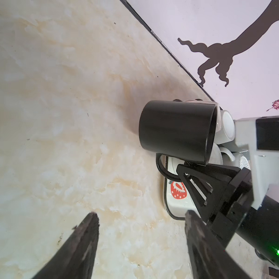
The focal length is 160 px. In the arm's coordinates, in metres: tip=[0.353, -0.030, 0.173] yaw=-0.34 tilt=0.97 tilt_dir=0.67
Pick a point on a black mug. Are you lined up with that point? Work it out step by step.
Black mug: pixel (175, 130)
Going straight down, the gripper lands at: (66, 203)
Gap right in the picture ≈ 0.104 m
Gap up in the picture ≈ 0.089 m
Picture right, in the arm's axes = (cos(yaw), sin(yaw)) = (cos(-0.34), sin(-0.34)) = (0.943, -0.333)
Picture up, in the arm's axes = (-sin(yaw), cos(yaw)) = (0.333, 0.943)
Move = gap right · picture right + gap up · picture up = 0.104 · (0.943, -0.333) + 0.089 · (0.333, 0.943) = (0.128, 0.049) m
Target = tip + move = (0.353, -0.030) + (0.128, 0.049) = (0.481, 0.019) m
Distance to move = √(0.128² + 0.049²) = 0.137 m
Lined up (within 0.02 m)? 0.137 ≥ 0.02, so no
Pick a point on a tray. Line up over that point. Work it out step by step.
Tray: pixel (176, 206)
Going straight down, the gripper lands at: (66, 203)
Gap right in the picture ≈ 0.233 m
Gap up in the picture ≈ -0.021 m
Picture right, in the arm's axes = (cos(yaw), sin(yaw)) = (cos(-0.34), sin(-0.34)) = (0.943, -0.333)
Picture up, in the arm's axes = (-sin(yaw), cos(yaw)) = (0.333, 0.943)
Move = gap right · picture right + gap up · picture up = 0.233 · (0.943, -0.333) + (-0.021) · (0.333, 0.943) = (0.213, -0.097) m
Target = tip + move = (0.353, -0.030) + (0.213, -0.097) = (0.566, -0.127) m
Distance to move = √(0.213² + (-0.097)²) = 0.234 m
Already lined up (within 0.02 m)? 0.234 ≥ 0.02, so no
